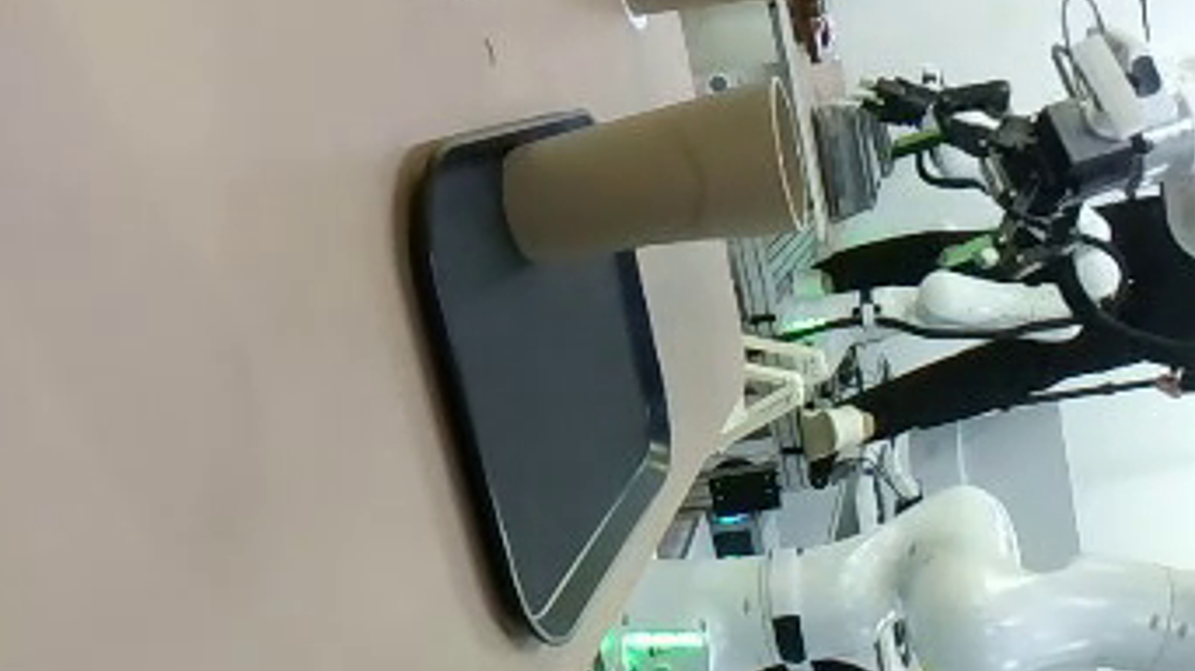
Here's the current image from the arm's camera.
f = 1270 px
Query: The cup at 711,166 or the tray, which one's closer?
Result: The cup.
Query: For a 0.03 meters opening, is the cup at 711,166 narrow enough? (yes/no)
Result: no
